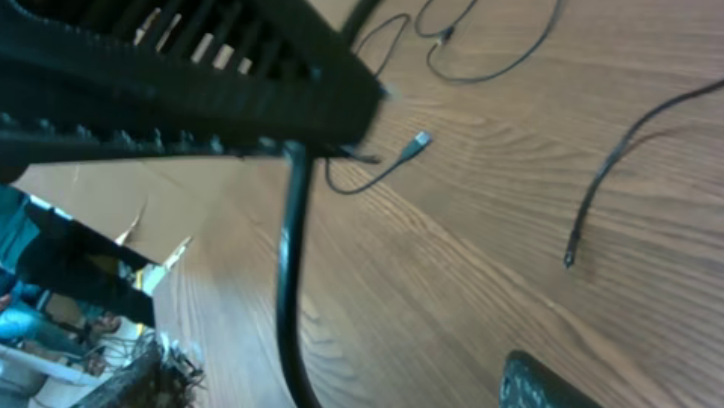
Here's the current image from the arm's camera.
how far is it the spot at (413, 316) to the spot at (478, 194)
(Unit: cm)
13.3 cm
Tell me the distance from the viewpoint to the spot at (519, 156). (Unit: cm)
47.2 cm
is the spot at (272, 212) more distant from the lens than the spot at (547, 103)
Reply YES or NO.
YES
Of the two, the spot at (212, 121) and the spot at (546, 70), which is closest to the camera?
the spot at (212, 121)
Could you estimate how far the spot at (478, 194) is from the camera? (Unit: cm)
48.1 cm
